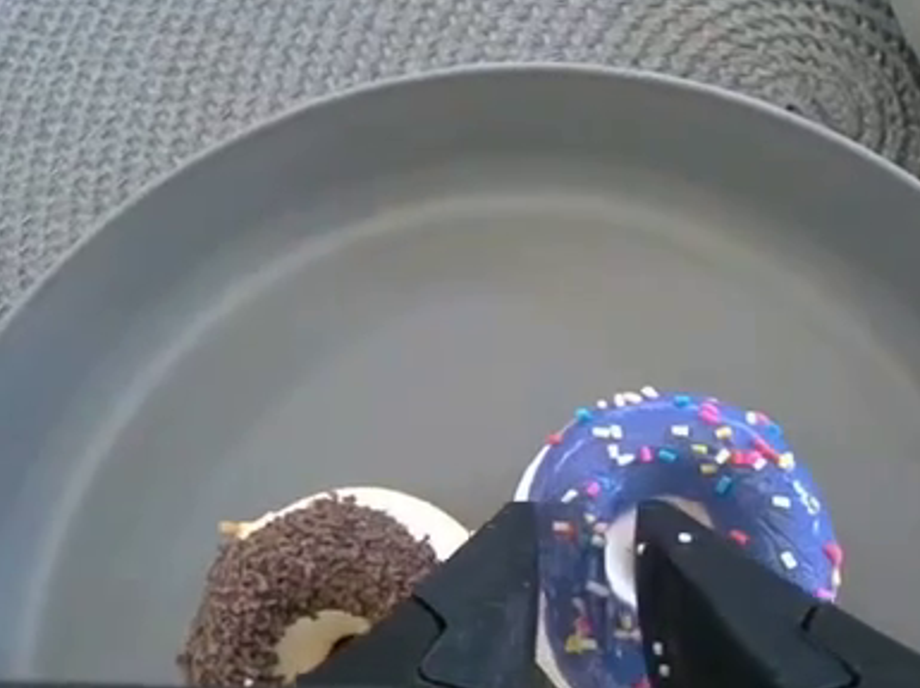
> Suppose each object is pasted where the other one was. Is the dark brown mini donut at (297, 581) now to the right or left of the purple sprinkled mini donut at (727, 483)? Return JSON.
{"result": "right"}
> Coming at the dark brown mini donut at (297, 581) from the same side as the purple sprinkled mini donut at (727, 483): is that the right or left in the camera image? Return JSON.
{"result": "right"}
